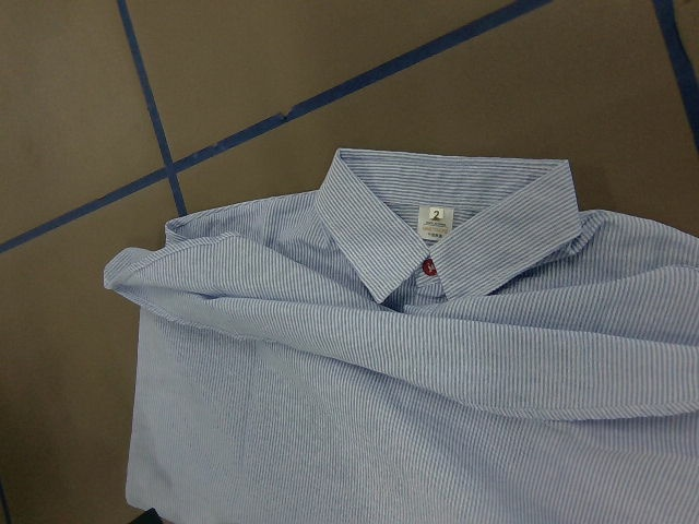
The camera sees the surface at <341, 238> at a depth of 37.3 cm.
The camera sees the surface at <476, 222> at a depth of 32.7 cm.
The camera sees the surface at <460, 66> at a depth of 34.8 cm.
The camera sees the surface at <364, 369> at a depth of 36.4 cm.
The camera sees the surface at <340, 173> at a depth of 37.3 cm.
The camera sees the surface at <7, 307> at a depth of 57.4 cm.
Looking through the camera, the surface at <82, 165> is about 50.1 cm away.
